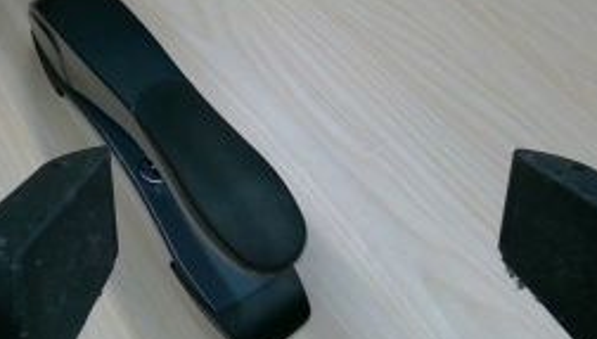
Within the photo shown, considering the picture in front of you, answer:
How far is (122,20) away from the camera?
0.242 m

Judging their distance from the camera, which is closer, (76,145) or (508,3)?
(76,145)

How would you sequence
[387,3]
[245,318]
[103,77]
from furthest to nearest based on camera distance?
[387,3]
[245,318]
[103,77]

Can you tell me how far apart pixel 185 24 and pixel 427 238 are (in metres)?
0.209

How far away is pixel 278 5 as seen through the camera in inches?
14.34

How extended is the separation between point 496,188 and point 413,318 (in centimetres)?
9.7

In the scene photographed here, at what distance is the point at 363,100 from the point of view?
332 mm

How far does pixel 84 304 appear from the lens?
8.2 cm

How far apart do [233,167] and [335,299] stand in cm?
11.3

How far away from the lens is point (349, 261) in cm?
27.8

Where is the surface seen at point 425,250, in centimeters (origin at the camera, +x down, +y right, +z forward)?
(4.3, 6.8, 28.7)

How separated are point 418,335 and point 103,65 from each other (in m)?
0.199

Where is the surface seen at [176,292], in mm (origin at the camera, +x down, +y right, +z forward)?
(62, -62, 258)

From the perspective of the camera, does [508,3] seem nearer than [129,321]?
No

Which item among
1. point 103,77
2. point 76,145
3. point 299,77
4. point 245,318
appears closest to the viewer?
point 103,77

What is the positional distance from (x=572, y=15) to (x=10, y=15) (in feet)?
1.330

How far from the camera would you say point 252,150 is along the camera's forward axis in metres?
0.196

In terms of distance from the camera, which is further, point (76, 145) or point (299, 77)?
point (299, 77)

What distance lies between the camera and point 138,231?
0.890 ft

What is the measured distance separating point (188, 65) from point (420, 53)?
15.8cm

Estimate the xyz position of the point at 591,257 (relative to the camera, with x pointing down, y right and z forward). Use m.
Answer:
(0.013, 0.043, 0.079)

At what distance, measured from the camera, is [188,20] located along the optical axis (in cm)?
34.8

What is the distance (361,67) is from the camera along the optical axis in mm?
345
